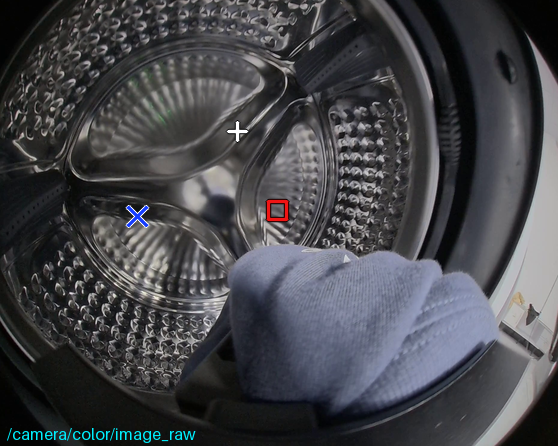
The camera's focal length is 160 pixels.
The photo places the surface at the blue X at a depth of 19.5 cm.
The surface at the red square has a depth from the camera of 30.1 cm.
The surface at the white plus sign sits 21.5 cm from the camera.
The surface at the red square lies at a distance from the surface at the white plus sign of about 15.7 cm.
